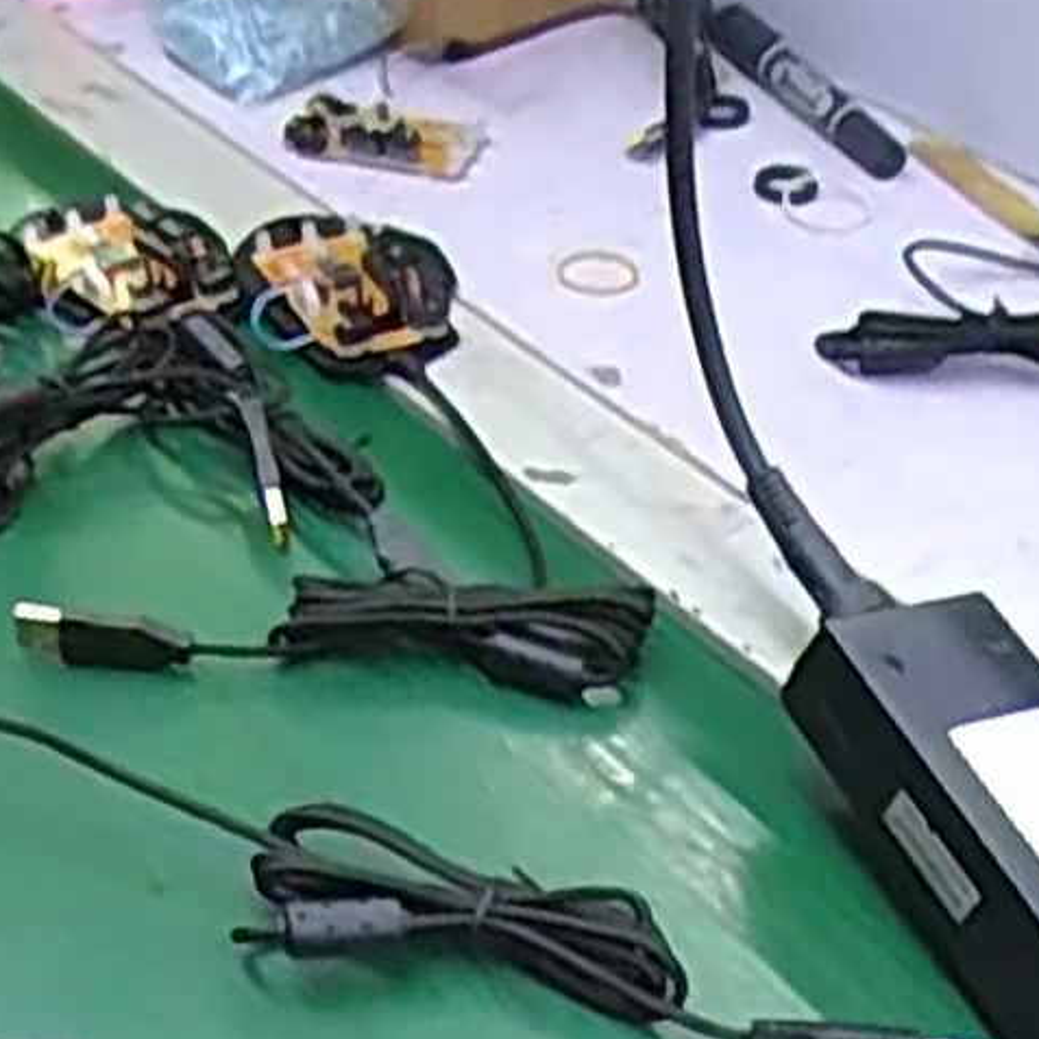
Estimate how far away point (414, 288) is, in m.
0.532
